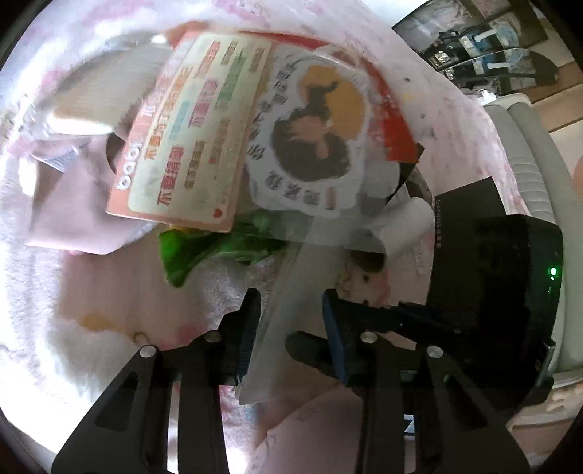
[request] Quick one: the surface at [421, 227] or the surface at [215, 175], which is farther out from the camera?
[reply] the surface at [421, 227]
[request] How far are the surface at [420, 221] and the surface at [222, 84] from each other (m)?
[reply] ~0.200 m
[request] Which of these two is further from the camera: the surface at [222, 84], the surface at [420, 221]?
[reply] the surface at [420, 221]
